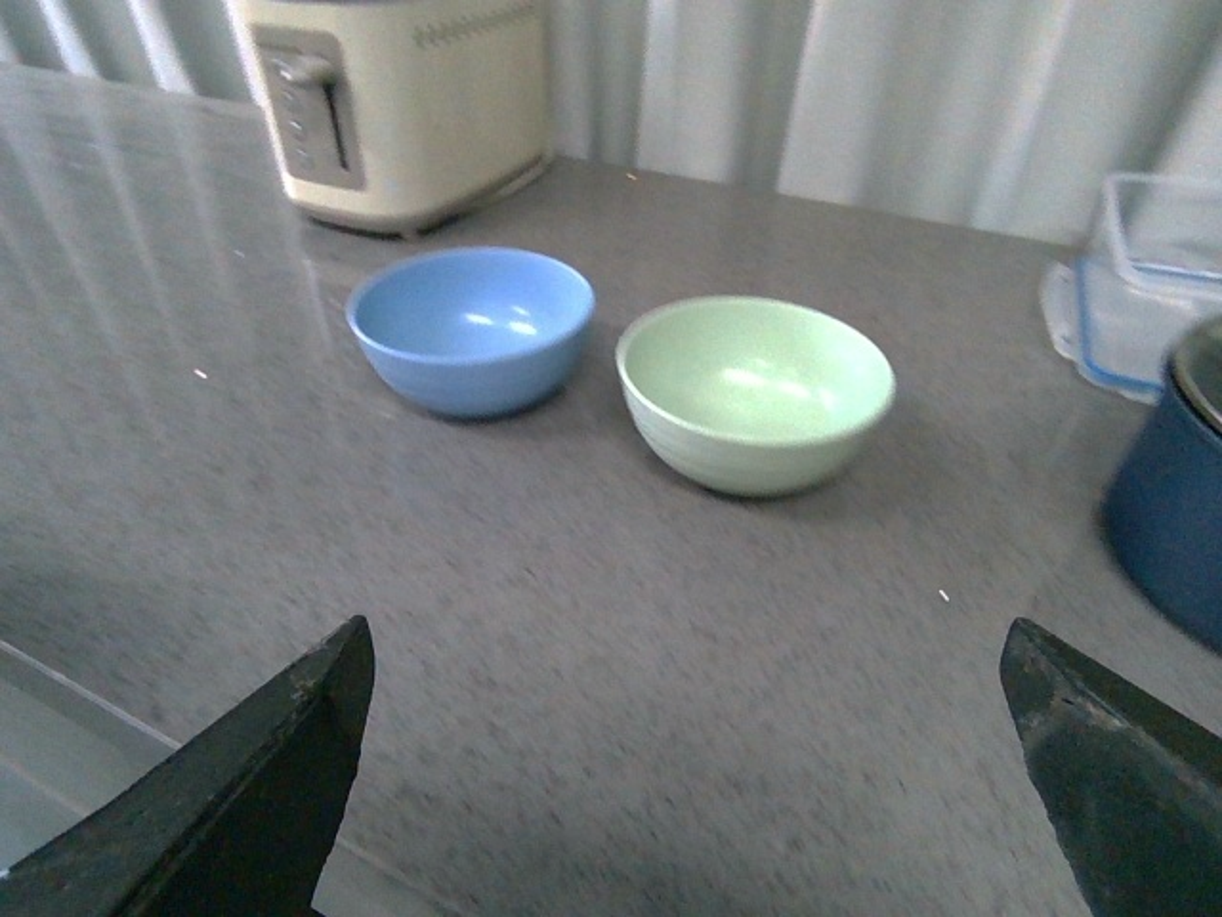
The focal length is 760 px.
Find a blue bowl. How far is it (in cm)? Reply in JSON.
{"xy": [472, 325], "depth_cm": 48.1}
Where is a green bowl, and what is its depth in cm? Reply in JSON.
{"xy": [758, 392], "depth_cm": 43.5}
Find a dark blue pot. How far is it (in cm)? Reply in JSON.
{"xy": [1169, 480], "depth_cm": 31.7}
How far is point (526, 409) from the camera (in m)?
0.444
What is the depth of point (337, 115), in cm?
55.6
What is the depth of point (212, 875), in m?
0.067
